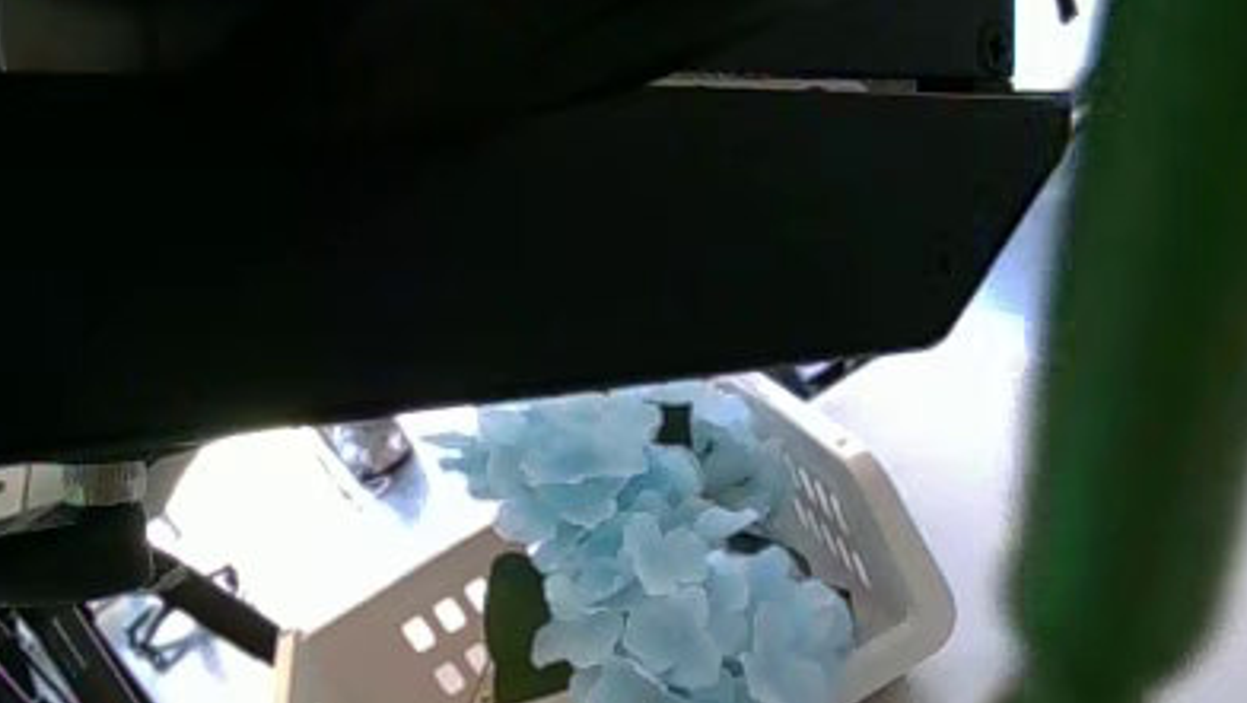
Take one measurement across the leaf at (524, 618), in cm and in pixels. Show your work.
Real size ≈ 7.7 cm
Opposite edges: (519, 551), (531, 697)
Size in pixels = √((531 - 519)² + (697 - 551)²) = 146 px
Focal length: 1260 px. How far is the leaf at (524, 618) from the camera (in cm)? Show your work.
Distance = focal length · real size / size in pixels = 1260 · 7.7 / 146 = 66.5 cm
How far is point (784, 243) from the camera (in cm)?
8.0
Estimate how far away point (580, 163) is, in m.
0.071
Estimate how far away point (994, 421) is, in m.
0.849
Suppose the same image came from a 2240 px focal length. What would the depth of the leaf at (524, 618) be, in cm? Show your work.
Distance = focal length · real size / size in pixels = 2240 · 7.7 / 146 = 118.1 cm
